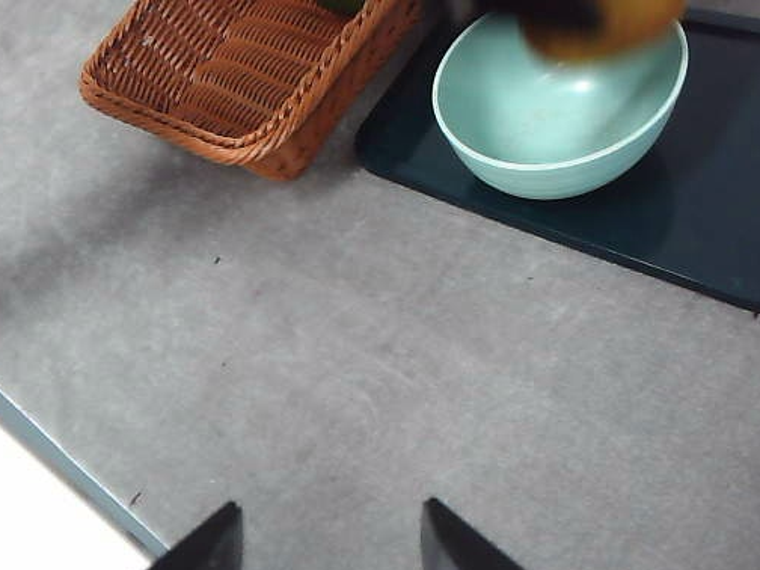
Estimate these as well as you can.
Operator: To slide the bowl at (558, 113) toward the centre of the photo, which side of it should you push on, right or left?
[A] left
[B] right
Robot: B
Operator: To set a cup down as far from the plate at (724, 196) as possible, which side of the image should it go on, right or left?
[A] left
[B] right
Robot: A
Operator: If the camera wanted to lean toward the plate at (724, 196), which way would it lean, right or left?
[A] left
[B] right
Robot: B
